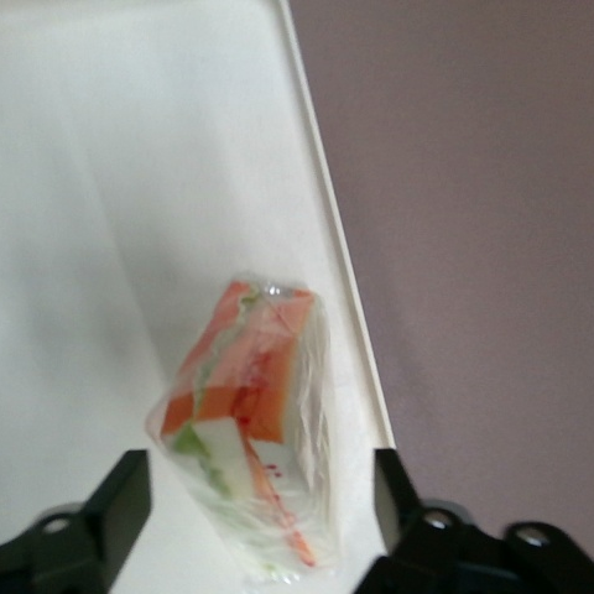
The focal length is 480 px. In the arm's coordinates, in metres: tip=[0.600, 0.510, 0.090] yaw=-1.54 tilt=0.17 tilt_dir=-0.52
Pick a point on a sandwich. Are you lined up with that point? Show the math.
Sandwich: at (253, 410)
Spot straight below the gripper: (265, 461)
Error right in the picture ≈ -0.003 m
Error up in the picture ≈ 0.019 m
Picture right, in the arm's axes = (cos(yaw), sin(yaw)) = (cos(-1.54), sin(-1.54)) = (0.031, -1.000)
Picture up, in the arm's axes = (-sin(yaw), cos(yaw)) = (1.000, 0.031)
Move = error right · picture right + error up · picture up = -0.003 · (0.031, -1.000) + 0.019 · (1.000, 0.031) = (0.019, 0.004) m
New position = tip + move = (0.600, 0.510) + (0.019, 0.004) = (0.619, 0.514) m
Distance to move = √(0.019² + 0.004²) = 0.019 m
Lined up (within 0.02 m)? 0.019 < 0.02, so yes
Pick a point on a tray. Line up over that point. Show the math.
Tray: at (42, 186)
Spot straight below the gripper: (265, 461)
Error right in the picture ≈ -0.110 m
Error up in the picture ≈ 0.115 m
Picture right, in the arm's axes = (cos(yaw), sin(yaw)) = (cos(-1.54), sin(-1.54)) = (0.031, -1.000)
Picture up, in the arm's axes = (-sin(yaw), cos(yaw)) = (1.000, 0.031)
Move = error right · picture right + error up · picture up = -0.110 · (0.031, -1.000) + 0.115 · (1.000, 0.031) = (0.112, 0.114) m
New position = tip + move = (0.600, 0.510) + (0.112, 0.114) = (0.712, 0.624) m
Distance to move = √(0.112² + 0.114²) = 0.160 m
Lined up already (within 0.02 m)? 0.160 ≥ 0.02, so no
